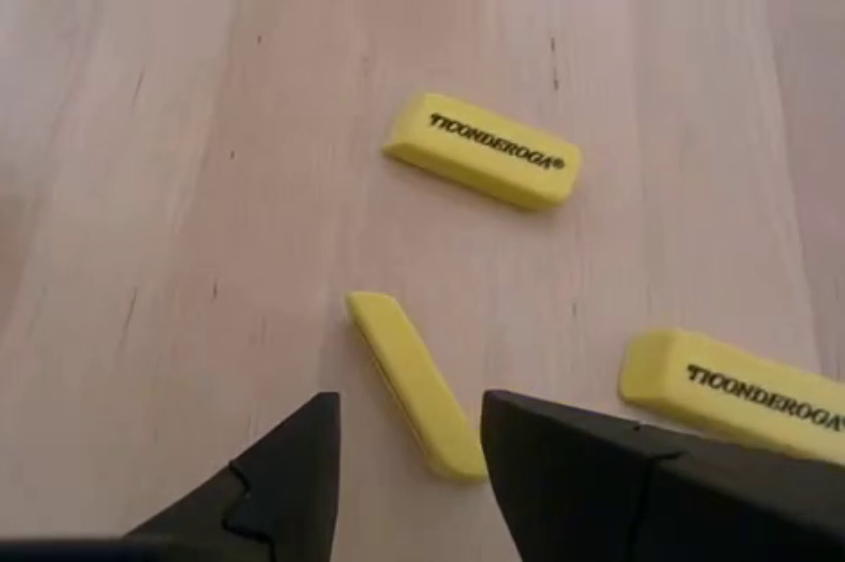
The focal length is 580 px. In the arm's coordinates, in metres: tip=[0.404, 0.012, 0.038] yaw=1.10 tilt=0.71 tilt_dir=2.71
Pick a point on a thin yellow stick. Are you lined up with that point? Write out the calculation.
Thin yellow stick: at (414, 383)
Spot straight below the gripper: (409, 452)
Offset right in the picture ≈ 0.002 m
Offset up in the picture ≈ 0.017 m
Picture right, in the arm's axes = (cos(yaw), sin(yaw)) = (cos(1.10), sin(1.10)) = (0.454, 0.891)
Picture up, in the arm's axes = (-sin(yaw), cos(yaw)) = (-0.891, 0.454)
Move = offset right · picture right + offset up · picture up = 0.002 · (0.454, 0.891) + 0.017 · (-0.891, 0.454) = (-0.014, 0.010) m
Goal = tip + move = (0.404, 0.012) + (-0.014, 0.010) = (0.390, 0.022) m
Distance to move = √((-0.014)² + 0.010²) = 0.017 m
Lined up (within 0.02 m)? 0.017 < 0.02, so yes
